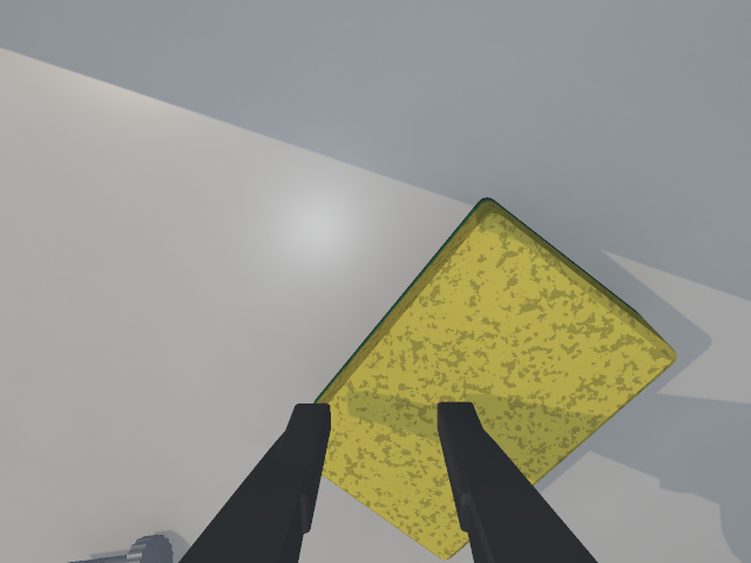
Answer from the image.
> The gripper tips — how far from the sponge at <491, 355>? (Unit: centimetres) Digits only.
3.1
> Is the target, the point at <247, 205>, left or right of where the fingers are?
left
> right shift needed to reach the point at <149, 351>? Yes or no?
no
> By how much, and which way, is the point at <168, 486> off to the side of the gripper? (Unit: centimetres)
left 8.2
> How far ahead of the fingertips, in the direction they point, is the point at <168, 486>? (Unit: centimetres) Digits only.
5.8
